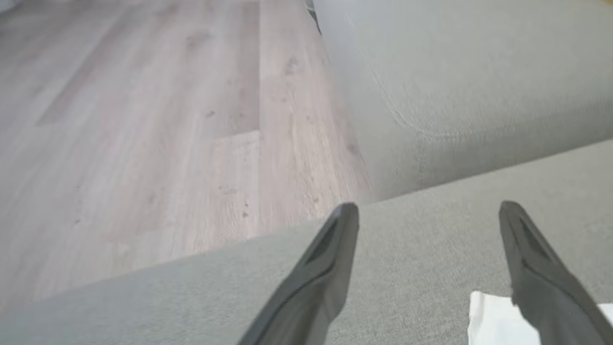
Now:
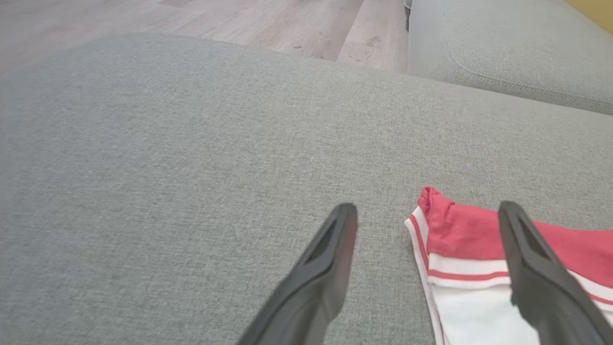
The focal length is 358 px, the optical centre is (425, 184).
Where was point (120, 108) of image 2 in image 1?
out of view
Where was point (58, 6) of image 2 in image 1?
out of view
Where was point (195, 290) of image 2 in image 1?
out of view
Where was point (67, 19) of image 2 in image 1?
out of view
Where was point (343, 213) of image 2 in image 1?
on the gripper
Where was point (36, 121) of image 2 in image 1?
out of view
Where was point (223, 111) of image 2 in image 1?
out of view
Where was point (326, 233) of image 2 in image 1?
on the gripper
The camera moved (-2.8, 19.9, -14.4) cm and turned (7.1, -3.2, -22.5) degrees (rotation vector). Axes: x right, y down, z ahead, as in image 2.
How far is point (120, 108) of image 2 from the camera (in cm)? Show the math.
Same point in image 1: out of view, so can't triangulate
Depth by eye ~ 26.3 cm
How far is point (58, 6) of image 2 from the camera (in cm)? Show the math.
Same point in image 1: out of view, so can't triangulate
Depth by eye ~ 117.7 cm
